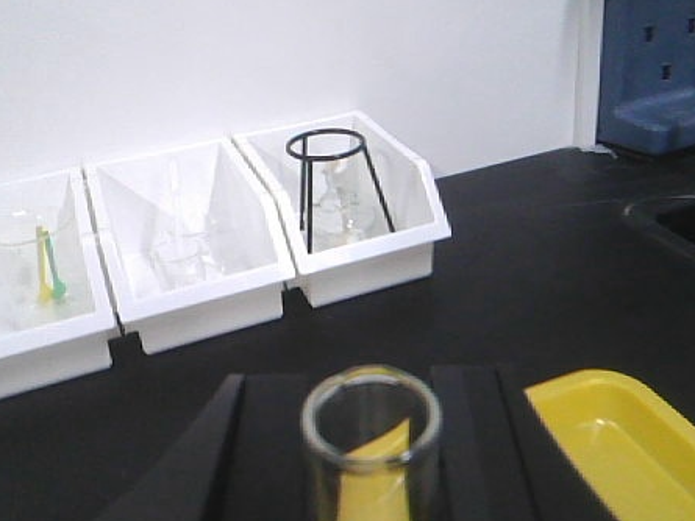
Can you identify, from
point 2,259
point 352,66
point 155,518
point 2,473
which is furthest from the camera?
point 352,66

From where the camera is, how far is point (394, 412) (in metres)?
0.103

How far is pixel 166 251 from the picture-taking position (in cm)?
84.8

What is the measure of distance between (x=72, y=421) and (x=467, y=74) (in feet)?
1.961

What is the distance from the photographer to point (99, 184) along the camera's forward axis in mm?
780

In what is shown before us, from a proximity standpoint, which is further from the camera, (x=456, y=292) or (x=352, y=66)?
(x=352, y=66)

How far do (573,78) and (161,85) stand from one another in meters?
0.528

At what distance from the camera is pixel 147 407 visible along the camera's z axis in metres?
0.645

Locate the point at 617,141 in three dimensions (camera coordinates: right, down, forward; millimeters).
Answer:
(353, -156, 996)

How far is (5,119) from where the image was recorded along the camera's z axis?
774 mm

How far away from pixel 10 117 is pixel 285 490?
776 mm

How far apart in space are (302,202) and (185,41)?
0.212m

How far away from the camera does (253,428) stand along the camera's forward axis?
0.104 metres

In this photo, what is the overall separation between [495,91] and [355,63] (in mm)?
198

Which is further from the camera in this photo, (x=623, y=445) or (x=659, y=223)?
(x=659, y=223)

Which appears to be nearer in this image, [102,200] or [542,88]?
[102,200]

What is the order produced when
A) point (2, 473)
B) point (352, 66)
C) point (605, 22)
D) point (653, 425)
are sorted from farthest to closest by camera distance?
point (605, 22) > point (352, 66) > point (2, 473) > point (653, 425)

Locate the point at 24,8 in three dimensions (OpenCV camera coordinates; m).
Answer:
(-0.305, -0.239, 0.735)

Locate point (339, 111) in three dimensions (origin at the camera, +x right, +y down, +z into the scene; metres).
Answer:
(-0.009, -0.176, 0.901)

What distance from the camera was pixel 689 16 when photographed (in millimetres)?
983

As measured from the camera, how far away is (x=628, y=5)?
940 mm

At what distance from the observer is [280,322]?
2.414 feet

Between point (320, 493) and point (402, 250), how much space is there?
655 mm
